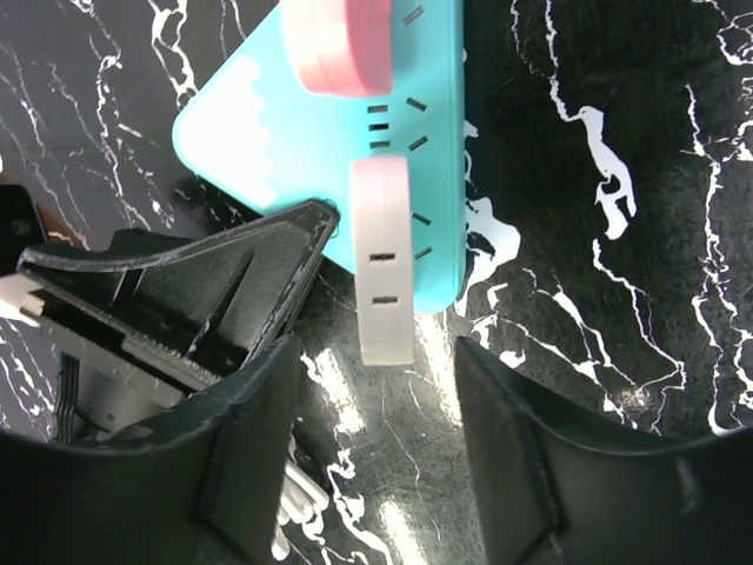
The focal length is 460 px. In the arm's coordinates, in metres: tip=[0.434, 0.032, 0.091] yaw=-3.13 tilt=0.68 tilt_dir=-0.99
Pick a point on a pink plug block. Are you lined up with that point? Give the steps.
Pink plug block: pixel (338, 47)
Spot straight below the gripper: (375, 347)
Gap right in the image ~ -0.006 m
Gap up in the image ~ 0.086 m
Image right, in the arm's axes = (cos(yaw), sin(yaw)) = (cos(-3.13), sin(-3.13)) = (-1.000, -0.012)
Image up, in the arm's axes = (-sin(yaw), cos(yaw)) = (0.012, -1.000)
Move = gap right * image right + gap up * image up = -0.006 * (-1.000, -0.012) + 0.086 * (0.012, -1.000) = (0.007, -0.086) m
Goal = tip + move = (0.434, 0.032) + (0.007, -0.086) = (0.441, -0.054) m
Length of the move = sqrt(0.007**2 + (-0.086)**2) = 0.086 m
Lined up (within 0.02 m)? 0.086 >= 0.02, so no
